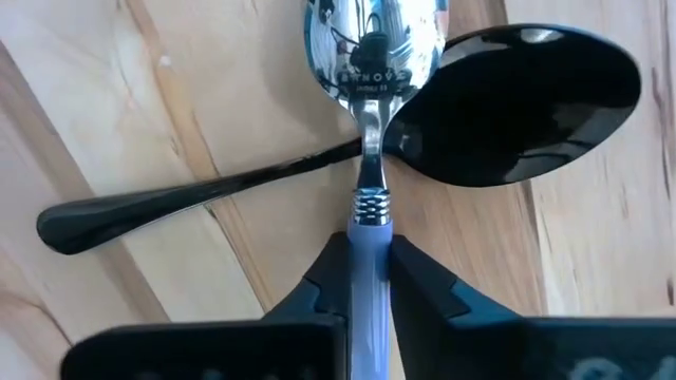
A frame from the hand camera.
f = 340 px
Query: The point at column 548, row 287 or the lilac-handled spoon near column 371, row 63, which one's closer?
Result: The lilac-handled spoon near column 371, row 63.
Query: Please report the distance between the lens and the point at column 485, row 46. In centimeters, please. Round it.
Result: 8 cm.
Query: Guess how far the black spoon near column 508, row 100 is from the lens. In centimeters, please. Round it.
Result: 8 cm.
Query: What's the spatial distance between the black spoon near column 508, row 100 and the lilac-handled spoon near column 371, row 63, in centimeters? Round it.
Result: 3 cm.
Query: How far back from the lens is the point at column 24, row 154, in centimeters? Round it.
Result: 10 cm.
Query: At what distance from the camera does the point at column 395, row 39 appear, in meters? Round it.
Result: 0.07 m.
